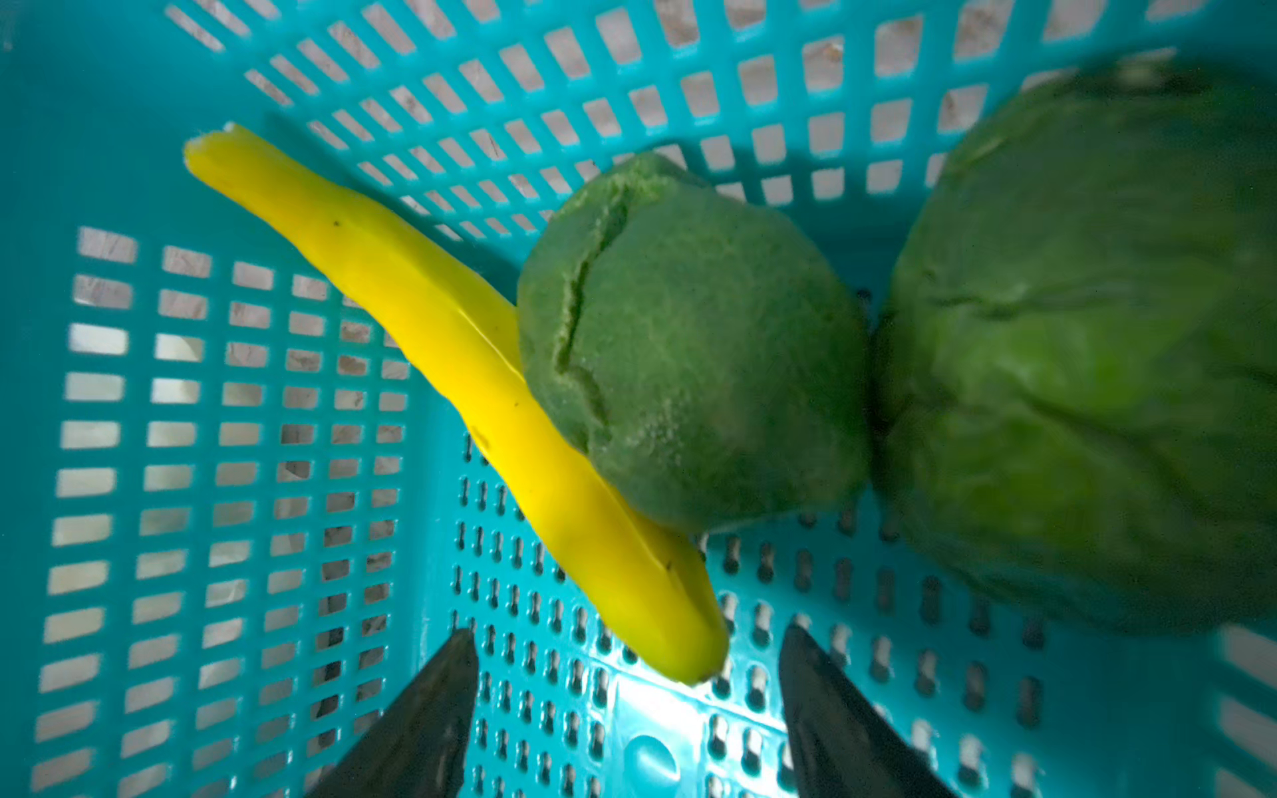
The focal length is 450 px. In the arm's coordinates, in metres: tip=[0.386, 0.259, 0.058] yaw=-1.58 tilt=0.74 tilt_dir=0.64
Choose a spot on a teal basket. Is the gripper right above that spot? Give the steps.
Teal basket: at (263, 522)
Where the gripper would land: (633, 642)
Gap right in the image ≈ -0.115 m
Gap up in the image ≈ 0.019 m
Image right, in the arm's axes = (cos(yaw), sin(yaw)) = (cos(-1.58), sin(-1.58)) = (-0.009, -1.000)
Image up, in the arm's axes = (-sin(yaw), cos(yaw)) = (1.000, -0.009)
Move = gap right × image right + gap up × image up = -0.115 × (-0.009, -1.000) + 0.019 × (1.000, -0.009) = (0.020, 0.115) m
New position = tip + move = (0.386, 0.259) + (0.020, 0.115) = (0.406, 0.374) m
Length of the move = √(0.020² + 0.115²) = 0.117 m
Lined up (within 0.02 m)? 0.117 ≥ 0.02, so no
